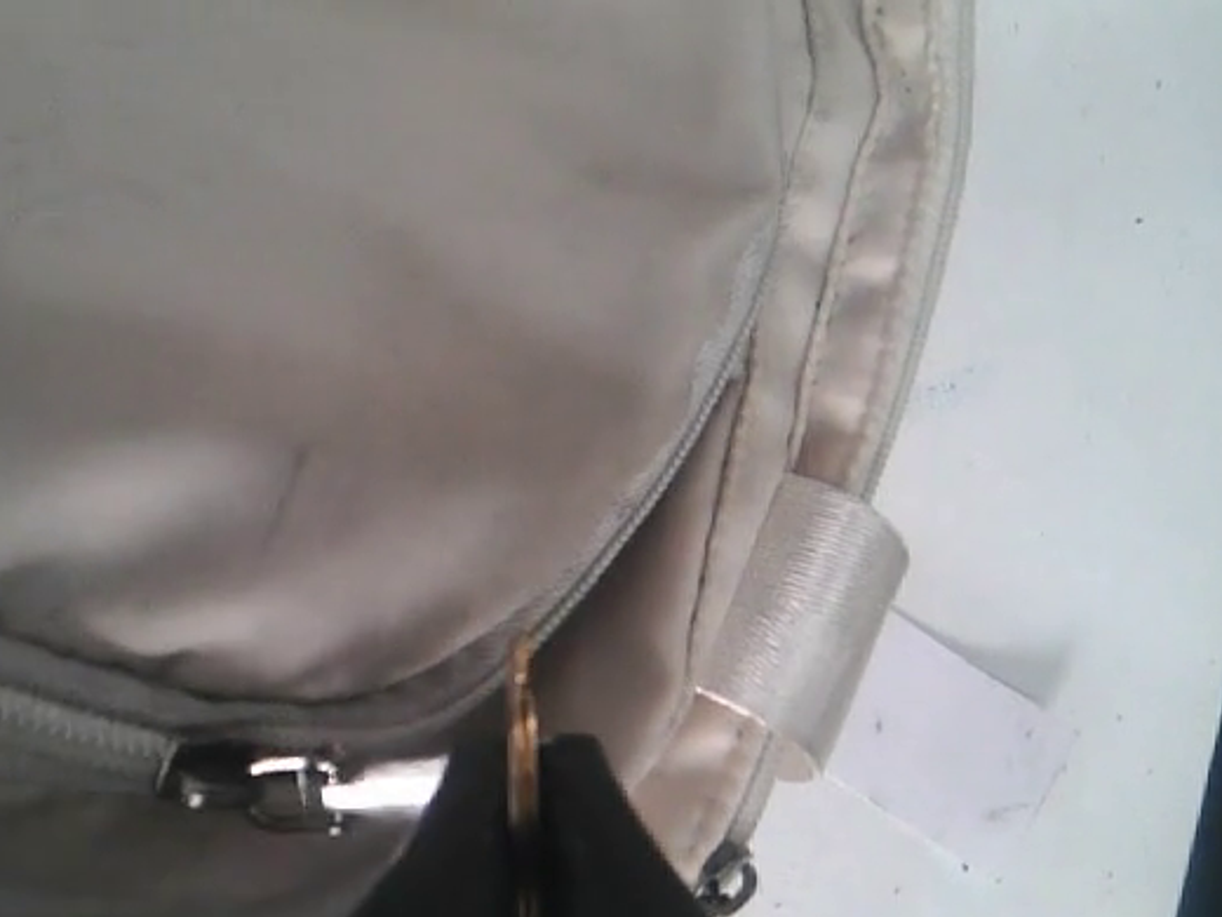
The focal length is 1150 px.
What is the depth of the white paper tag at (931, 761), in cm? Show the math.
Actual span ≈ 4.7 cm
Edges: (896, 816), (988, 677)
Span in the image = √((988 - 896)² + (816 - 677)²) = 167 px
Depth = focal length · actual span / span in the image = 1150 · 4.7 / 167 = 32.4 cm
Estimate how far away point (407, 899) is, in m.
0.09
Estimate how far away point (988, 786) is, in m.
0.32
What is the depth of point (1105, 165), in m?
0.35
